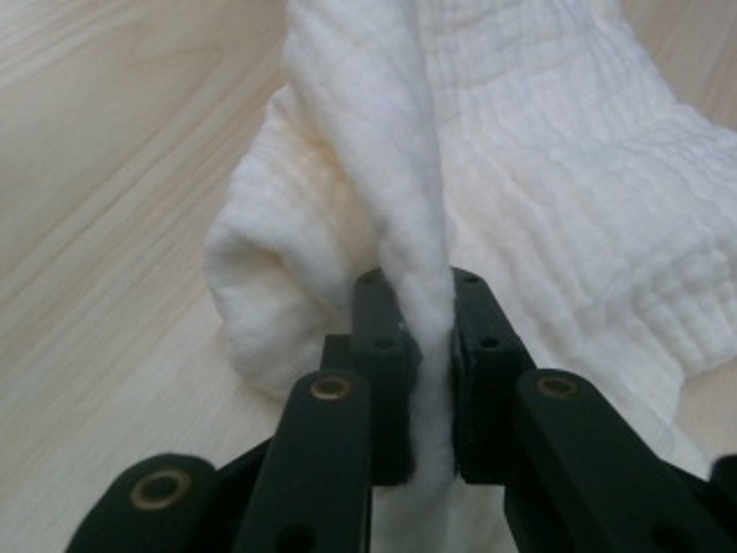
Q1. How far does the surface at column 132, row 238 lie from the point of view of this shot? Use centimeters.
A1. About 11.8 centimeters.

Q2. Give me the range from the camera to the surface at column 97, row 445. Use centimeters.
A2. About 10.0 centimeters.

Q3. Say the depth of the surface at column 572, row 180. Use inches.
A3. About 4.7 inches.

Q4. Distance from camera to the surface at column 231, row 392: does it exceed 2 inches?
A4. Yep.

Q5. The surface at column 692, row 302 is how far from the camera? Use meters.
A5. About 0.109 meters.

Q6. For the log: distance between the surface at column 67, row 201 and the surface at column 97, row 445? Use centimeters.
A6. About 5.8 centimeters.

